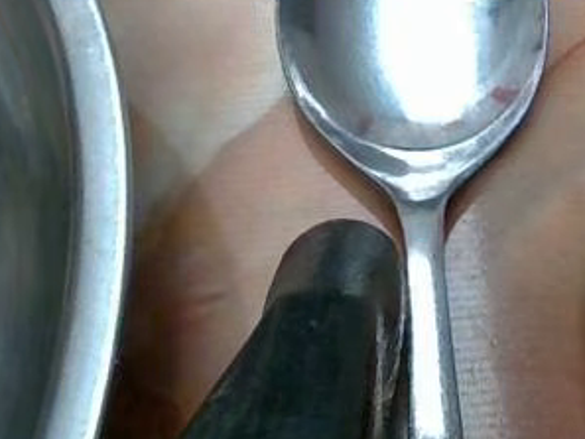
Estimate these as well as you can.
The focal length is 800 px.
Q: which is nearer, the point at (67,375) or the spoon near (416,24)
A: I'd say the point at (67,375).
